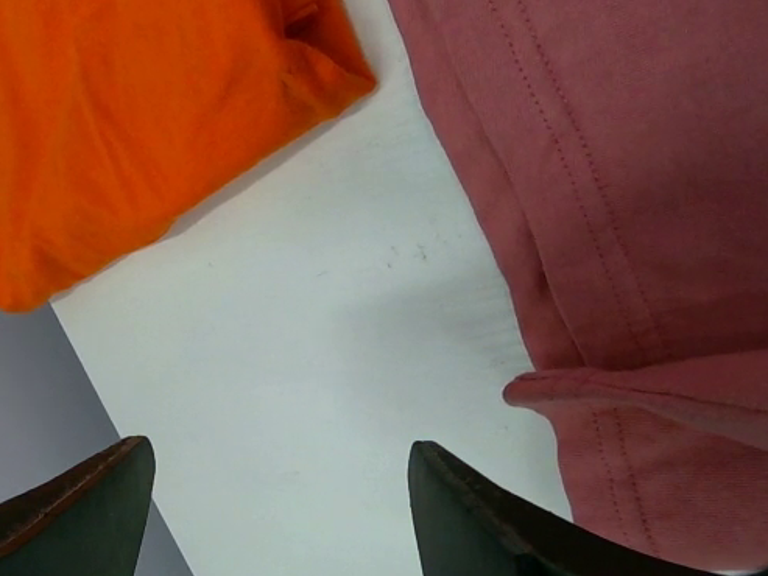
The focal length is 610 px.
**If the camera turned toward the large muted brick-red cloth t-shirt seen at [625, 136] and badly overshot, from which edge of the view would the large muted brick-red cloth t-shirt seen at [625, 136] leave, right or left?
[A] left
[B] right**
[A] left

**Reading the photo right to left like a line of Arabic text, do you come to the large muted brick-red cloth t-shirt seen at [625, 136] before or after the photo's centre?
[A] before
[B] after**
[A] before

